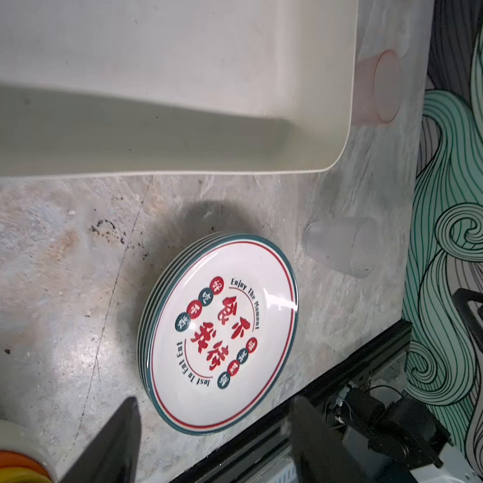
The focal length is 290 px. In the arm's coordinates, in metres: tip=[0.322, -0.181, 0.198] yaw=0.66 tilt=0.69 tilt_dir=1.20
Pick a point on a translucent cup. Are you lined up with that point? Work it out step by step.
Translucent cup: pixel (379, 77)
Where the gripper would land if lowered vertically: (85, 287)
Gap right in the picture ~ 0.297 m
Gap up in the picture ~ 0.199 m
Picture right, in the arm's axes = (cos(yaw), sin(yaw)) = (cos(0.66), sin(0.66)) = (0.790, 0.613)
Picture up, in the arm's axes = (-sin(yaw), cos(yaw)) = (-0.613, 0.790)
Move = gap right * picture right + gap up * picture up = 0.297 * (0.790, 0.613) + 0.199 * (-0.613, 0.790) = (0.113, 0.339) m
Target = tip + move = (0.322, -0.181) + (0.113, 0.339) = (0.435, 0.158) m
Distance to move = sqrt(0.113**2 + 0.339**2) = 0.357 m
Lined up (within 0.02 m)? 0.357 >= 0.02, so no
